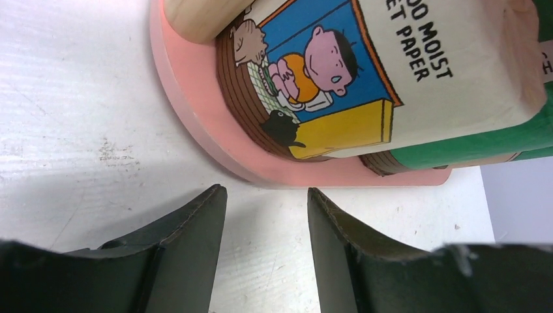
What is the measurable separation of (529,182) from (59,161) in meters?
0.677

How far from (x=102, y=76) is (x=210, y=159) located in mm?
71

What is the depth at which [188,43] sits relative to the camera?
142 millimetres

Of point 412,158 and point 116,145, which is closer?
point 116,145

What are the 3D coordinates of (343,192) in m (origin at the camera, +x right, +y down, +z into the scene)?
(0.062, 0.029, 0.252)

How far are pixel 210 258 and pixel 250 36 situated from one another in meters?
0.099

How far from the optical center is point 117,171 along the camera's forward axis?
139mm

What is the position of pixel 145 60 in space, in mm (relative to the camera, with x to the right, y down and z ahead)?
(-72, -55, 156)

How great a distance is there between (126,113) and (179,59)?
40mm

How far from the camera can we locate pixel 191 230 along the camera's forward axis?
0.091m

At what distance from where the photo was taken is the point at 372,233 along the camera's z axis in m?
0.086

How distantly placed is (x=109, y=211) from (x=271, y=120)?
90mm

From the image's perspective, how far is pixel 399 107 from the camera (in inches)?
4.24

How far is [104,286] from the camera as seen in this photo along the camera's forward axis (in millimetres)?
51

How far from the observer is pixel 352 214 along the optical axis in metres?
0.256

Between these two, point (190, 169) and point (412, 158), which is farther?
point (412, 158)

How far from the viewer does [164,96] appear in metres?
0.160

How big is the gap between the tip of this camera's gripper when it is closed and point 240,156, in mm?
24

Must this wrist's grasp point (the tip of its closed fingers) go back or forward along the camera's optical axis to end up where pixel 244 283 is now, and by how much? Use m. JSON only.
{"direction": "forward", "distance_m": 0.026}

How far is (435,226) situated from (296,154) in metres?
0.301

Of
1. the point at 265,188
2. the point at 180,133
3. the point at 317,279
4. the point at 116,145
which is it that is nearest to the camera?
the point at 317,279

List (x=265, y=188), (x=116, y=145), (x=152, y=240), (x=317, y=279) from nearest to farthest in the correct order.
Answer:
(x=152, y=240), (x=317, y=279), (x=116, y=145), (x=265, y=188)

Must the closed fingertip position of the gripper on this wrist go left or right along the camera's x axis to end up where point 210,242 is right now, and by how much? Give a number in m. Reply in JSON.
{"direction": "left", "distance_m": 0.021}

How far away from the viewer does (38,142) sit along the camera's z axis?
121mm

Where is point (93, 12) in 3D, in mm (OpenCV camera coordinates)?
(-93, -76, 143)

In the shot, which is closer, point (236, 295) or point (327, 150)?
point (327, 150)

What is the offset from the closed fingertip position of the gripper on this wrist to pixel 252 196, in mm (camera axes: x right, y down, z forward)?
(-10, 7, 40)
